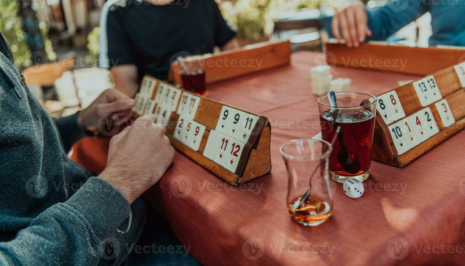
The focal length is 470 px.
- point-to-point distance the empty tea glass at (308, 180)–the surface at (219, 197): 0.109 m
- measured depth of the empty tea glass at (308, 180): 0.463 m
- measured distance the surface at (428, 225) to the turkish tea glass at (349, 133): 0.121 m
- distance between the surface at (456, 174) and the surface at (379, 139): 0.088 m
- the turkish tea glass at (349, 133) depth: 0.501 m
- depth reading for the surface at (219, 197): 0.520 m
